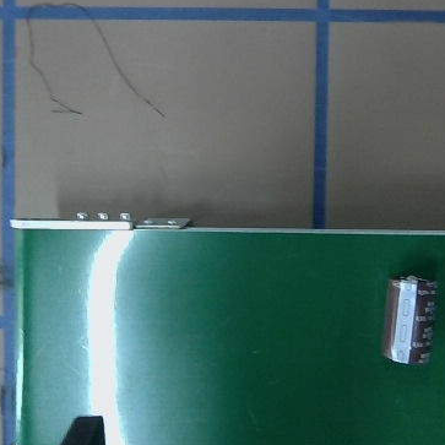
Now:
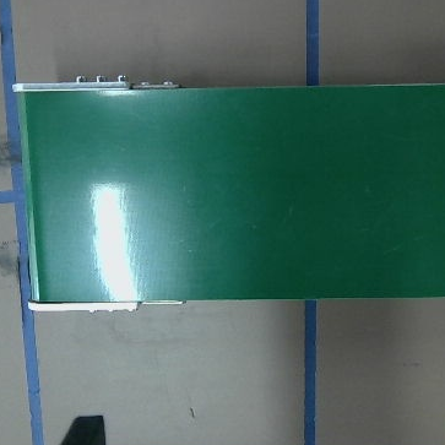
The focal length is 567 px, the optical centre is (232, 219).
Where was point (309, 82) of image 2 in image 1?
[315, 221]
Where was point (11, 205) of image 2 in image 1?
[0, 331]
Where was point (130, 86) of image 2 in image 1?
[133, 225]
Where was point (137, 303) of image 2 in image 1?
out of view
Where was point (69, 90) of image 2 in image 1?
[69, 228]
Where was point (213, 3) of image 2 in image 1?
[220, 134]
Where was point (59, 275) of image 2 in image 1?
[45, 422]
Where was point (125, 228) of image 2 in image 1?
[119, 373]
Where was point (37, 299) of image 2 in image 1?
out of view
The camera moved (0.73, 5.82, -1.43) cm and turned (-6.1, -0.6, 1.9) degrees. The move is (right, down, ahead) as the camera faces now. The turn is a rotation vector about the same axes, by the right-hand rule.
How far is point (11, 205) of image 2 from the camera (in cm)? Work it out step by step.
Match in image 1: (0, 331)
Lens distortion: small
Without the rotation = (0, 331) rotated by (6.1, 0.6, -1.9) degrees = (13, 276)
Disparity in y = 276 - 205 = 71 px
Pixels from centre = 276 - 219 = 57 px
Depth = (focal length · move down - pixels from centre · move ahead) / disparity = (567 · 5.82 - 57 · (-1.43)) / 71 = (3299.94 - (-81.51)) / 71 = 3381.45 / 71 = 47.6 cm
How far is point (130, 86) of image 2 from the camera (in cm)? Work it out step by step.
Match in image 1: (133, 225)
Lens distortion: small
Without the rotation = (133, 225) rotated by (6.1, 0.6, -1.9) degrees = (138, 168)
Disparity in y = 168 - 86 = 82 px
Pixels from centre = 168 - 219 = -51 px
Depth = (focal length · move down - pixels from centre · move ahead) / disparity = (567 · 5.82 - (-51) · (-1.43)) / 82 = (3299.94 - 72.93) / 82 = 3227.01 / 82 = 39.4 cm
